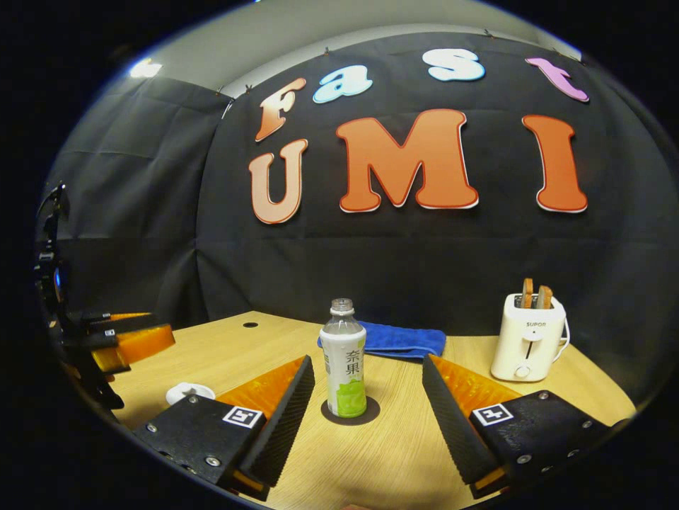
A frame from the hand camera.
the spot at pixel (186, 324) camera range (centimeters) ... 80.9
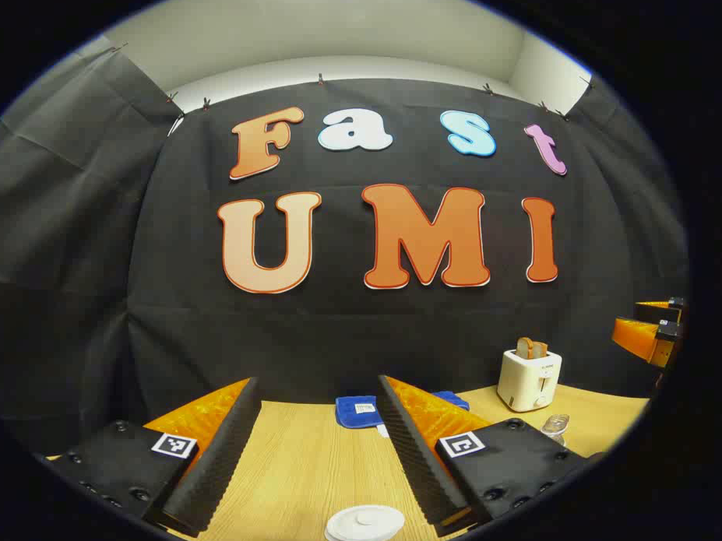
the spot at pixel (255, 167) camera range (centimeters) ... 65.1
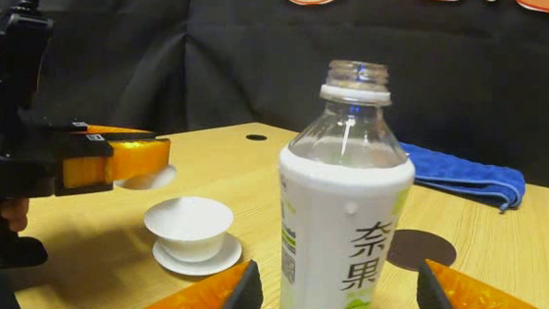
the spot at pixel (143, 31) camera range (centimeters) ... 87.2
